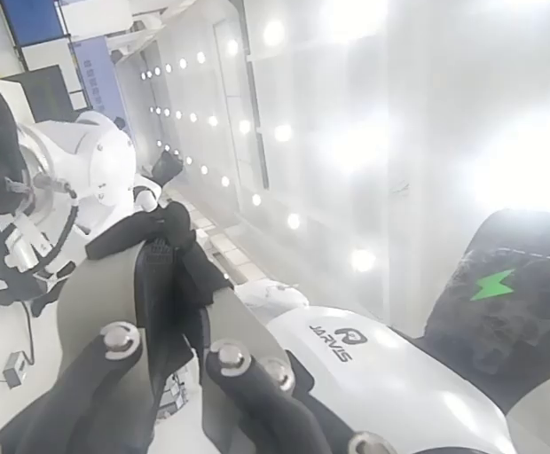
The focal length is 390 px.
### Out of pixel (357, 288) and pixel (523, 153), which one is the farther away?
pixel (357, 288)

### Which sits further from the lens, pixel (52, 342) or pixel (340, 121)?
pixel (340, 121)

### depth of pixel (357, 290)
about 6.01 metres

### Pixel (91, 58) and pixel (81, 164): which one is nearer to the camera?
pixel (81, 164)

